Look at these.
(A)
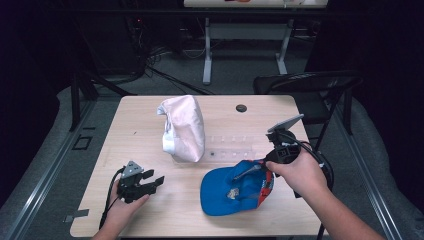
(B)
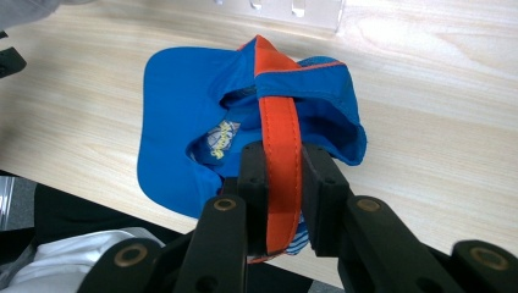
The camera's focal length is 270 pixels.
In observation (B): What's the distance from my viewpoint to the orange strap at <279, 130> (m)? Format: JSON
{"value_m": 0.106}
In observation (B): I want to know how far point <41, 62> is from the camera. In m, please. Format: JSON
{"value_m": 0.336}
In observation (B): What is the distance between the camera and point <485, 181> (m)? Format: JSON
{"value_m": 0.234}
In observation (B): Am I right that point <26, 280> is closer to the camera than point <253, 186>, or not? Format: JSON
{"value": false}
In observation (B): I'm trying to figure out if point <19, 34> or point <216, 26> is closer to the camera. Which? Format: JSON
{"value": "point <216, 26>"}
